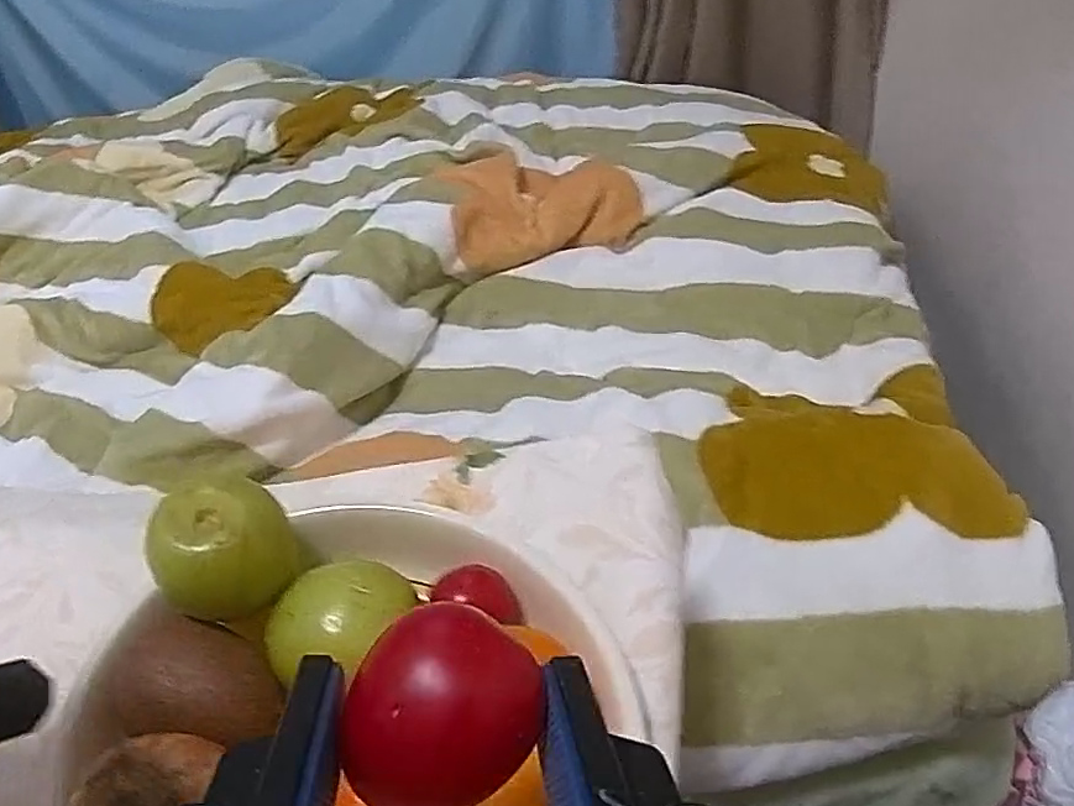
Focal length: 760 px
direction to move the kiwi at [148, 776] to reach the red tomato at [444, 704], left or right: right
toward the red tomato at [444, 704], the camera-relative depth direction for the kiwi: closer
